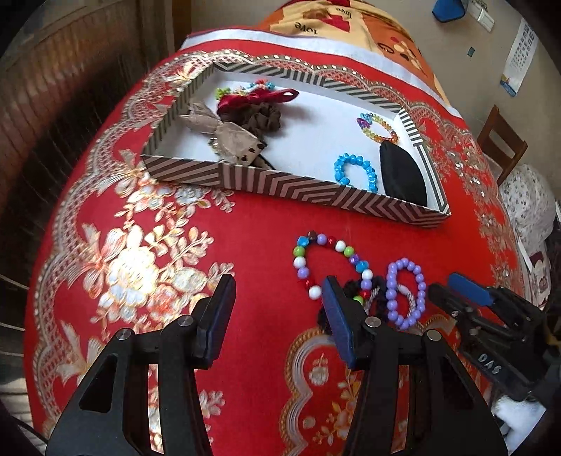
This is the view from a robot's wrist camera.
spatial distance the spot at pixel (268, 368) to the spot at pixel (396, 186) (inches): 8.5
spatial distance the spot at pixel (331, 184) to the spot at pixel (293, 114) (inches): 6.0
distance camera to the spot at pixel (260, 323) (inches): 6.0
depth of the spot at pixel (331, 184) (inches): 6.8
